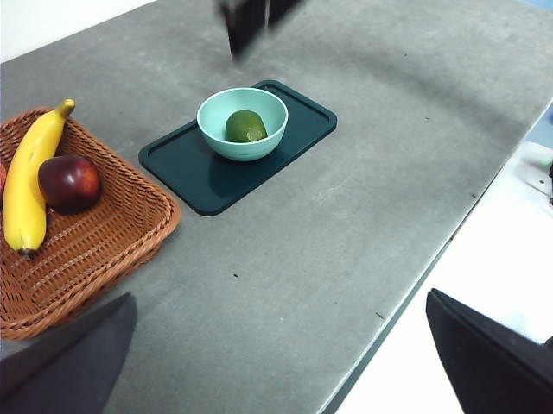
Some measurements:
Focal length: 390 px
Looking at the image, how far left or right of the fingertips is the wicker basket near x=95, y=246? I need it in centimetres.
21.3 centimetres left.
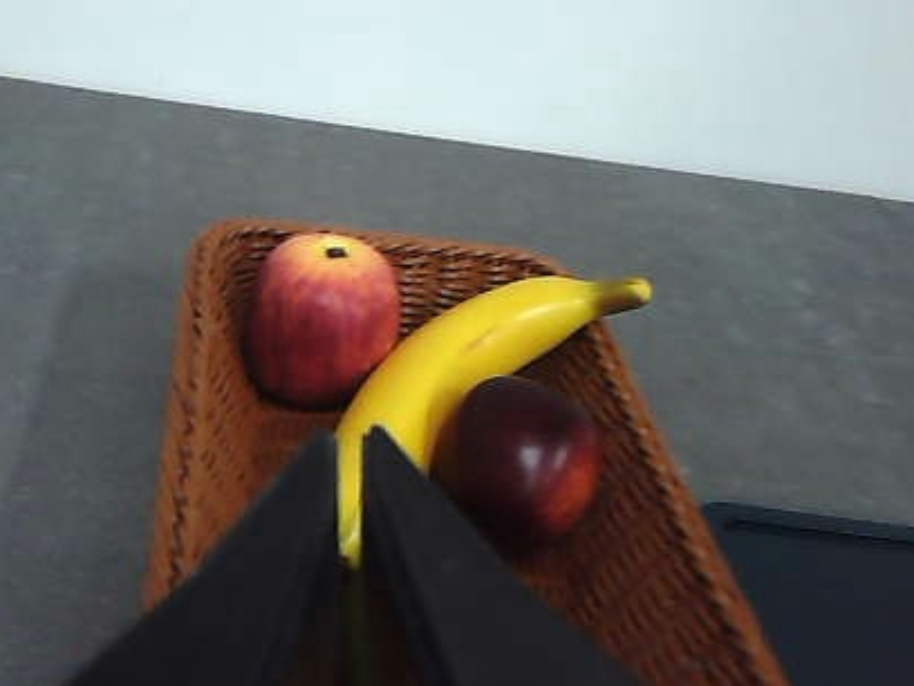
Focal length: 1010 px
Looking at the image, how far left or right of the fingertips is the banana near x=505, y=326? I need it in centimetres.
6.8 centimetres right.
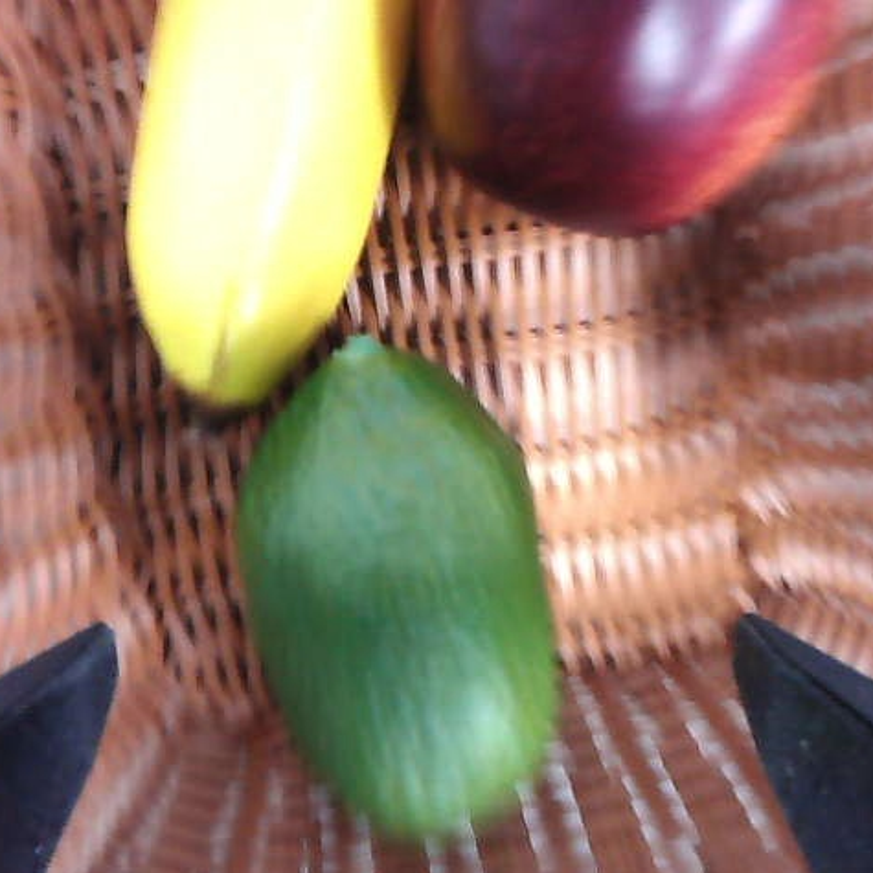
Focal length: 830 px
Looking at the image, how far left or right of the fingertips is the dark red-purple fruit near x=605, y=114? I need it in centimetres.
2.4 centimetres right.
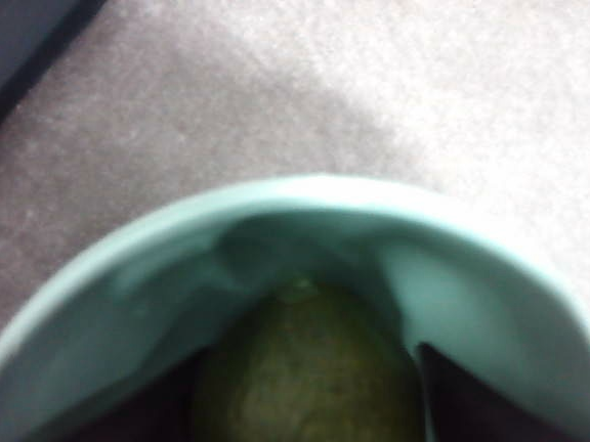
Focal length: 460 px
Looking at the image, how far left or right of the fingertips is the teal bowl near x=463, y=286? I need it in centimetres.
3.3 centimetres right.
